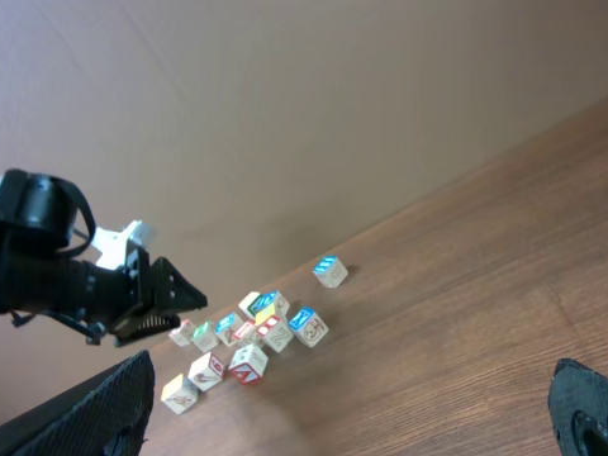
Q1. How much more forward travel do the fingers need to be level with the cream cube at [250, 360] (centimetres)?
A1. about 29.0 centimetres

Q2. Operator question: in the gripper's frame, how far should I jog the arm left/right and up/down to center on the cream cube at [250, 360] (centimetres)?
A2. 11.8 centimetres left, 26.1 centimetres down

